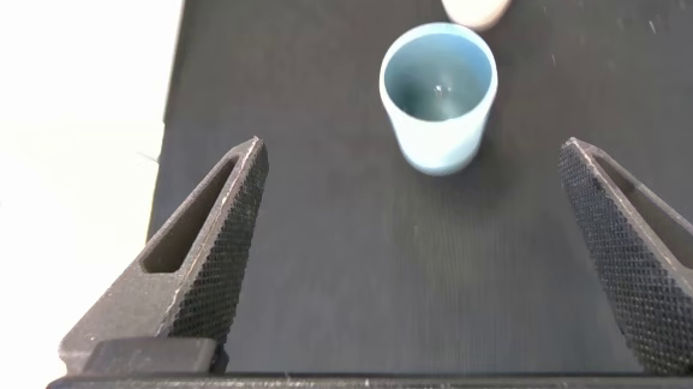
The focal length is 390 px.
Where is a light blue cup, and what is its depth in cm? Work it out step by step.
Pixel: (438, 82)
Edges: (411, 164), (456, 24)
Size in pixels = sqrt((456 - 411)^2 + (164 - 24)^2) = 147 px
Actual size: about 11.0 cm
Depth = focal length * actual size / size in pixels = 390 * 11.0 / 147 = 29.2 cm
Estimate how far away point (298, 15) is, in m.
0.403
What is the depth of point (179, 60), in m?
0.411
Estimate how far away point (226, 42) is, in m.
0.407
